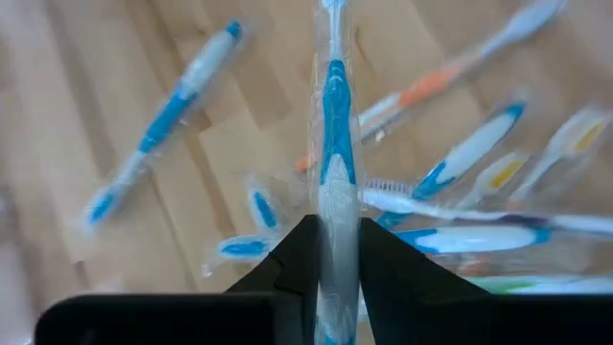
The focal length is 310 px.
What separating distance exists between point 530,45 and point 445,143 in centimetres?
8.1

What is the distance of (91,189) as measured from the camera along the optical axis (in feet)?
0.784

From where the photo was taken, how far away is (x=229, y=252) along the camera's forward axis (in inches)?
6.97

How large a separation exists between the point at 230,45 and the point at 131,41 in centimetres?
9.0

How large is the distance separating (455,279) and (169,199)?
8.21 inches

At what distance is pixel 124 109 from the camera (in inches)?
9.55

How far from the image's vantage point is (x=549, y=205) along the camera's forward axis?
175 millimetres

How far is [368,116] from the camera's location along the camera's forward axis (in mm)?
202

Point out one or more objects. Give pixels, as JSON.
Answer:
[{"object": "wrapped blue toothbrush", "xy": [334, 144]}]

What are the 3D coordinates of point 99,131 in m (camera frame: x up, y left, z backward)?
(0.035, 0.167, -0.245)

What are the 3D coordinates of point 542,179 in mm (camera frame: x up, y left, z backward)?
(-3, -135, -177)

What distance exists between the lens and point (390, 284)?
0.232 feet

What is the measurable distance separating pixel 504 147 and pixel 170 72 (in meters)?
0.239

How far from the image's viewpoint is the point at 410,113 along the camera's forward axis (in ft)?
0.654

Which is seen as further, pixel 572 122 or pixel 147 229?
pixel 147 229

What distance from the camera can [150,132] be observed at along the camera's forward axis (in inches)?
8.96

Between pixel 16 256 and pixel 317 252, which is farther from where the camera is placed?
pixel 16 256

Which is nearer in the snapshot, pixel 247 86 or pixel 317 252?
pixel 317 252
